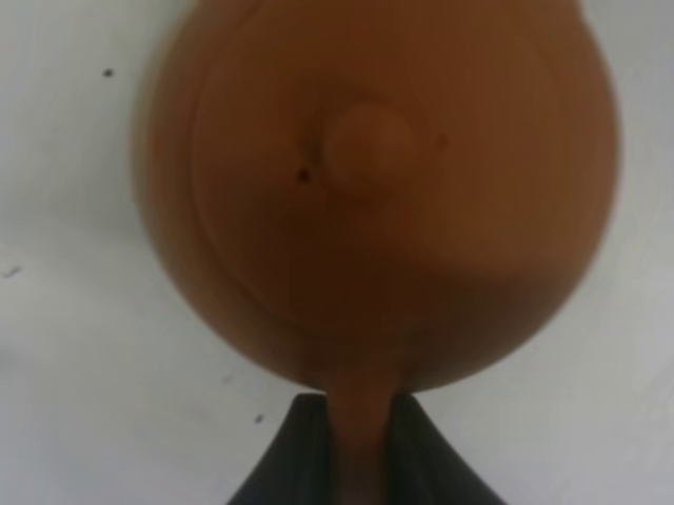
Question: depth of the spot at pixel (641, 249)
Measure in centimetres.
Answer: Approximately 17.9 centimetres.

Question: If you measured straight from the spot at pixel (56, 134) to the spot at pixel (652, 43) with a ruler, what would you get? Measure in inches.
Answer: Approximately 6.4 inches.

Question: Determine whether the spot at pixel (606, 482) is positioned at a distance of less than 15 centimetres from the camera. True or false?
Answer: False.

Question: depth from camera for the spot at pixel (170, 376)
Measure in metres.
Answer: Approximately 0.207 metres.

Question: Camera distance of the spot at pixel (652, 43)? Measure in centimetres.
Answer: Approximately 16.3 centimetres.

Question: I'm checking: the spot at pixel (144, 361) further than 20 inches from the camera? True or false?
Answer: False.

